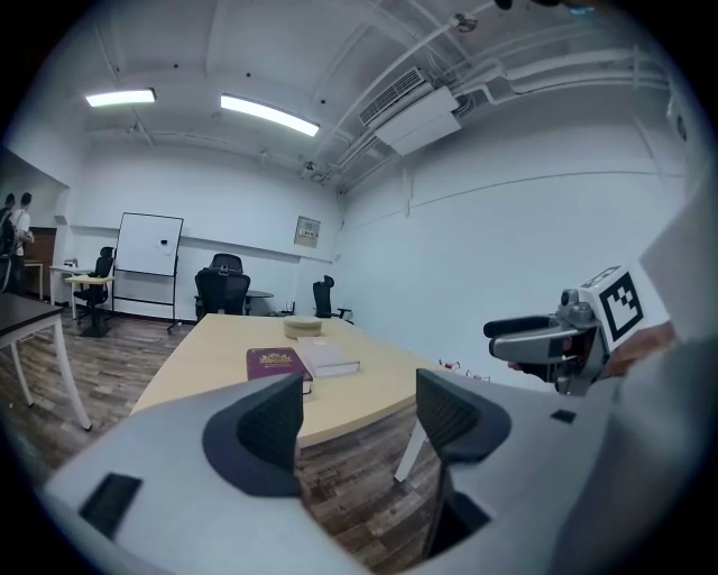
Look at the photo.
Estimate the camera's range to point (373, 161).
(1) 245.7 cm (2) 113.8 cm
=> 1
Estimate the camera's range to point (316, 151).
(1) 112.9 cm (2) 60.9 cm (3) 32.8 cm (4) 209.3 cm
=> 4
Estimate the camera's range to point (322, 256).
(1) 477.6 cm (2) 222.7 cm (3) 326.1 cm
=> 3
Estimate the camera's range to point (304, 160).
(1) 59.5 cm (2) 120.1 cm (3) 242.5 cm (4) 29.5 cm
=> 3
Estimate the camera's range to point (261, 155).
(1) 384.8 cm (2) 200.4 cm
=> 2
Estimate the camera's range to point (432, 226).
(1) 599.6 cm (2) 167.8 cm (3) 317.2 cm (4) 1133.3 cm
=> 2
